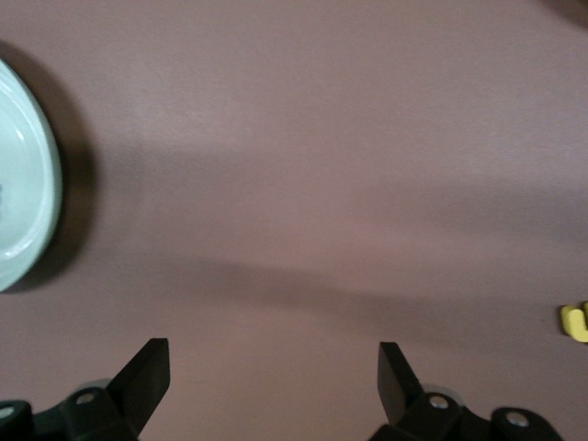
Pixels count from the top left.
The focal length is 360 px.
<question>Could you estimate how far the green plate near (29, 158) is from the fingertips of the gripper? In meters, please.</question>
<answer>0.238</answer>
